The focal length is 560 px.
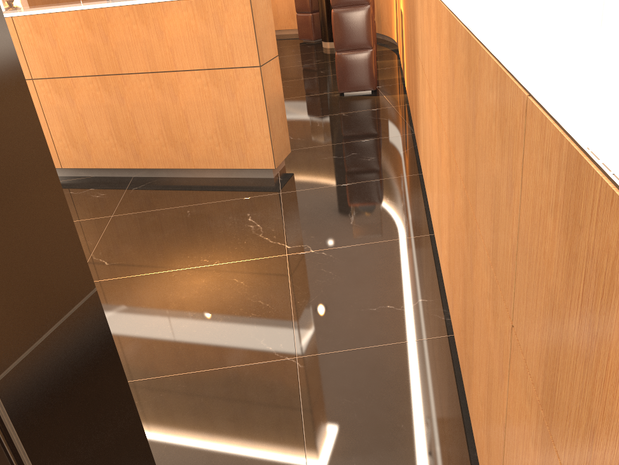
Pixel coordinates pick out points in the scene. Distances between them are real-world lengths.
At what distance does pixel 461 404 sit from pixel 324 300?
0.99m

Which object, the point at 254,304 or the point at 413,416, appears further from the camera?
the point at 254,304

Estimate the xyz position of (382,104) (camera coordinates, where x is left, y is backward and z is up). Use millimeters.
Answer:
(-820, -6378, 1442)

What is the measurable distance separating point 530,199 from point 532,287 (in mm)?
166

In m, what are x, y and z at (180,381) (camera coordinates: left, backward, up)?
(0.59, -2.61, -0.69)

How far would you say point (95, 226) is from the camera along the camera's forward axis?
428 centimetres

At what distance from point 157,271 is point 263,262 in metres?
0.67

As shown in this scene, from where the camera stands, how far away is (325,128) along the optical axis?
5811 millimetres

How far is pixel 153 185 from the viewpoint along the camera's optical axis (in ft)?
16.1

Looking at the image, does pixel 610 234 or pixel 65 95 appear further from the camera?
pixel 65 95

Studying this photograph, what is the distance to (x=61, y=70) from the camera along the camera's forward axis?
479 centimetres

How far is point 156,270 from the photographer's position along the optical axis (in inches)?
141

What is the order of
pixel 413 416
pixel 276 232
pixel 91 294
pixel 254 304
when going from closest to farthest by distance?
pixel 91 294 → pixel 413 416 → pixel 254 304 → pixel 276 232

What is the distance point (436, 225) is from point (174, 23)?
259 cm

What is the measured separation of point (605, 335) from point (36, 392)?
1.29m

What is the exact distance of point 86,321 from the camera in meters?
1.57

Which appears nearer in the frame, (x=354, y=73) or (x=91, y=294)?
(x=91, y=294)

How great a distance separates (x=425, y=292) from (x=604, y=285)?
236 cm

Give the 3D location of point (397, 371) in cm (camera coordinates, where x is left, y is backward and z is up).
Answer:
(-39, -251, -62)

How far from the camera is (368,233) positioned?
369cm

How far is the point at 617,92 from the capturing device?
640 mm

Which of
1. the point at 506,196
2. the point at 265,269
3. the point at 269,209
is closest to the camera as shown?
the point at 506,196

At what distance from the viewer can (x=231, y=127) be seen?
4577 mm
